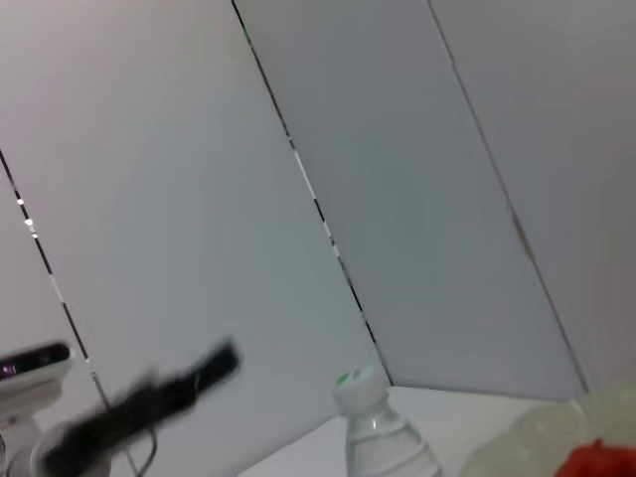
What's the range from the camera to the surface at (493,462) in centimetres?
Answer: 46.7 cm.
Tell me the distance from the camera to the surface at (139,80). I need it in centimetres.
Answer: 88.6 cm.
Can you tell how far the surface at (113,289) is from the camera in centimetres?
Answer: 83.6 cm.
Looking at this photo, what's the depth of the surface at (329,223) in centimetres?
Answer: 94.8 cm.
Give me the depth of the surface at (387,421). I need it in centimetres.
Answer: 36.8 cm.
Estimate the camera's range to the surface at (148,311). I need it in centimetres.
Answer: 85.0 cm.
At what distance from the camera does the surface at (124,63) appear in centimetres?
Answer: 88.2 cm.
